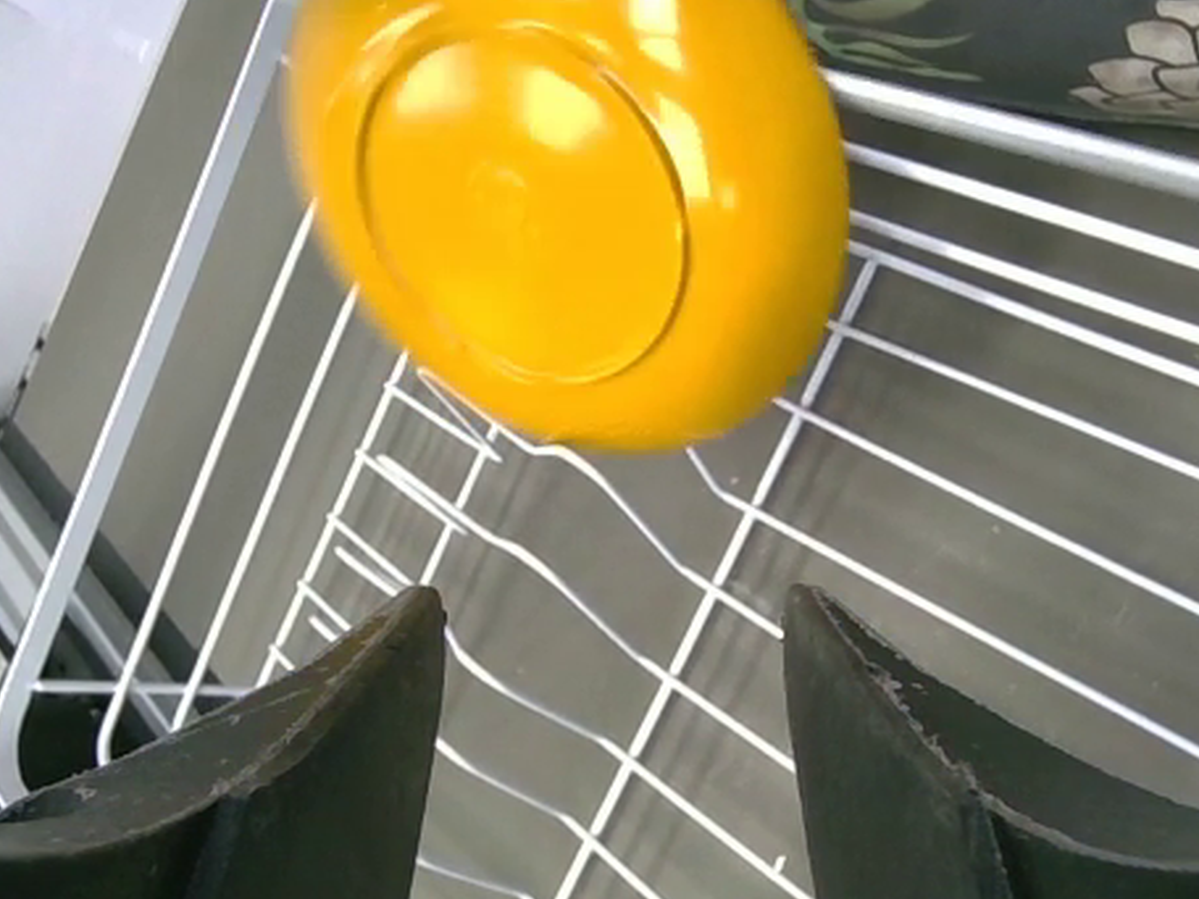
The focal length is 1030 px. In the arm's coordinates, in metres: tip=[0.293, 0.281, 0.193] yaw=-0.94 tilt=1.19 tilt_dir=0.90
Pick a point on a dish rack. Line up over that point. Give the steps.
Dish rack: at (1145, 479)
Going straight down, the gripper lands at: (960, 661)
Error right in the image ≈ 0.053 m
Error up in the image ≈ 0.045 m
Image right, in the arm's axes = (cos(yaw), sin(yaw)) = (cos(-0.94), sin(-0.94)) = (0.590, -0.808)
Image up, in the arm's axes = (-sin(yaw), cos(yaw)) = (0.808, 0.590)
Move = error right × image right + error up × image up = 0.053 × (0.590, -0.808) + 0.045 × (0.808, 0.590) = (0.068, -0.016) m
Target = tip + move = (0.293, 0.281) + (0.068, -0.016) = (0.361, 0.265) m
Length of the move = √(0.068² + (-0.016)²) = 0.070 m
Lined up before moving (within 0.02 m)? 0.070 ≥ 0.02, so no
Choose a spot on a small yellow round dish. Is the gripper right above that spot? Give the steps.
Small yellow round dish: at (566, 143)
Going straight down, the gripper lands at: (960, 661)
Error right in the image ≈ -0.039 m
Error up in the image ≈ 0.105 m
Image right, in the arm's axes = (cos(yaw), sin(yaw)) = (cos(-0.94), sin(-0.94)) = (0.590, -0.808)
Image up, in the arm's axes = (-sin(yaw), cos(yaw)) = (0.808, 0.590)
Move = error right × image right + error up × image up = -0.039 × (0.590, -0.808) + 0.105 × (0.808, 0.590) = (0.062, 0.093) m
Target = tip + move = (0.293, 0.281) + (0.062, 0.093) = (0.355, 0.374) m
Length of the move = √(0.062² + 0.093²) = 0.112 m
Lined up (within 0.02 m)? 0.112 ≥ 0.02, so no
